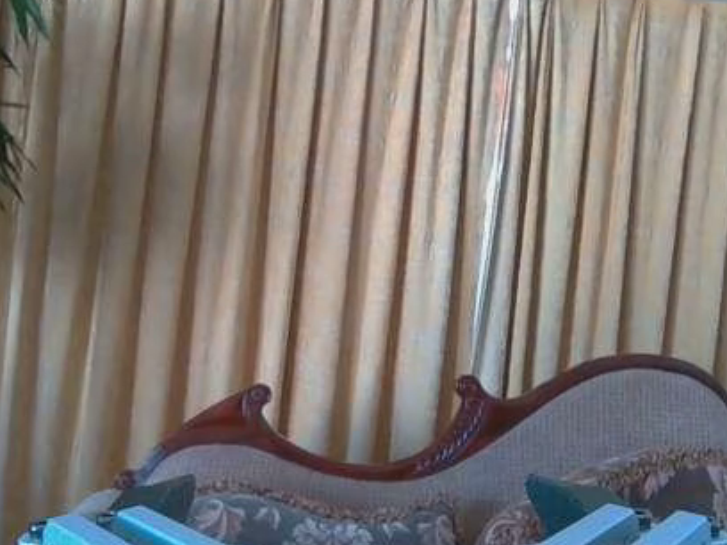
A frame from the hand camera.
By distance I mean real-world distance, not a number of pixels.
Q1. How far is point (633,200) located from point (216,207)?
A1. 148 centimeters

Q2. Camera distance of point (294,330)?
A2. 239 centimeters

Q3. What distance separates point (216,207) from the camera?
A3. 240 centimeters

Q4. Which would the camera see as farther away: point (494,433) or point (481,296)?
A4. Point (481,296)

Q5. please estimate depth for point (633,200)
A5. 260 centimeters

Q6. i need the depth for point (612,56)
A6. 263 centimeters

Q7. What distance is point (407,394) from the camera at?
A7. 242 centimeters

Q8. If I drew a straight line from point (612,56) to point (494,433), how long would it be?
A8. 151 centimeters

